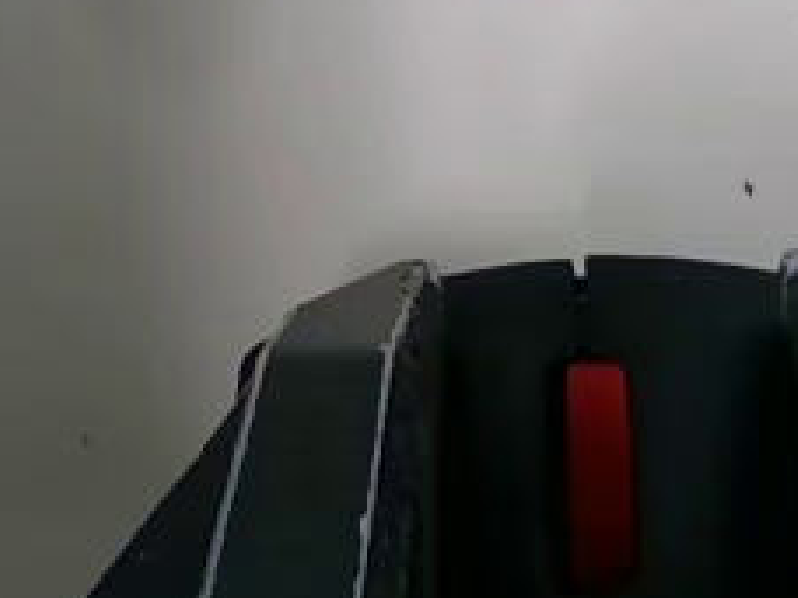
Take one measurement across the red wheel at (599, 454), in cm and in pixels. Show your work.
True size ~ 1.5 cm
Endpoints: (595, 361), (605, 588)
Size in pixels = sqrt((605 - 595)**2 + (588 - 361)**2) = 227 px
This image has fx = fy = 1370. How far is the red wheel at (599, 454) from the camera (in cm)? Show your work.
Depth = focal length * true size / size in pixels = 1370 * 1.5 / 227 = 9.1 cm
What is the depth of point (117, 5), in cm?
12.6
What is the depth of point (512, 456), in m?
0.09
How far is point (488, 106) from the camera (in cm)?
12.1
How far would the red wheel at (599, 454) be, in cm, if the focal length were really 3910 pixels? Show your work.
Depth = focal length * true size / size in pixels = 3910 * 1.5 / 227 = 25.8 cm
